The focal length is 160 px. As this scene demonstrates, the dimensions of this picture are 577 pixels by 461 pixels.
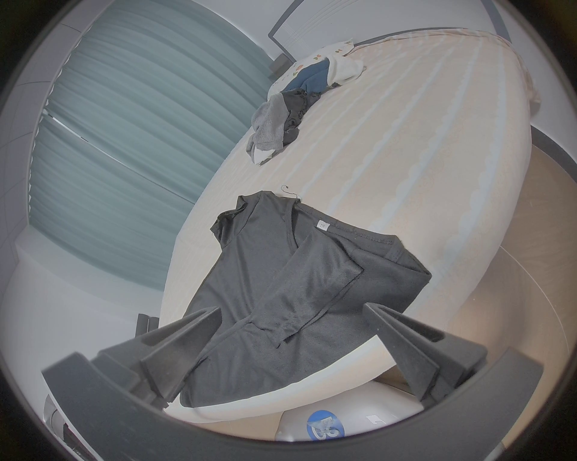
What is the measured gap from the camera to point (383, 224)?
15.4cm

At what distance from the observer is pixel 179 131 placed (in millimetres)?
1146

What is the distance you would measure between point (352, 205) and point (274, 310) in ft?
0.54

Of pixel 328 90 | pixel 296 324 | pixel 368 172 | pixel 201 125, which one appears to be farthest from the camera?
pixel 201 125

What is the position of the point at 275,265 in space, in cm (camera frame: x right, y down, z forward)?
(-2.1, 5.4, 24.1)

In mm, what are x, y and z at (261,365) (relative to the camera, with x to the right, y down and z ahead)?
(-37, 187, 174)

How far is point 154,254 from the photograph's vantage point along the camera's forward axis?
1719mm

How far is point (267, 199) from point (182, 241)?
1078 millimetres

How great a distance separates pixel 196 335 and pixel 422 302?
0.17 meters

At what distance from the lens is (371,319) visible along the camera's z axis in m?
0.08

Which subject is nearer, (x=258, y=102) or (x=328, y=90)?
(x=328, y=90)

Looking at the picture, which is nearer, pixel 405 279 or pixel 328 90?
pixel 405 279

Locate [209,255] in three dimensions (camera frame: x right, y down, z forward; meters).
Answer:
(-0.249, 0.078, 0.459)

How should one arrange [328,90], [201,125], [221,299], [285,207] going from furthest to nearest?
[201,125]
[328,90]
[221,299]
[285,207]

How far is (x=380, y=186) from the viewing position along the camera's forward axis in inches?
6.85

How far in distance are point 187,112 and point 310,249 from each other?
5.687 ft

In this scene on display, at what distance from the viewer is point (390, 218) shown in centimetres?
15.1

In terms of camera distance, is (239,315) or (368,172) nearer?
(368,172)

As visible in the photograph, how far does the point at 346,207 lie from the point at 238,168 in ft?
2.08

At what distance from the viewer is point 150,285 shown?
6.423 ft

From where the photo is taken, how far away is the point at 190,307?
40.4cm

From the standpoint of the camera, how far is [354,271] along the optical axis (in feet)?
0.47

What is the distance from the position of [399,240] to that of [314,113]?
45.8cm
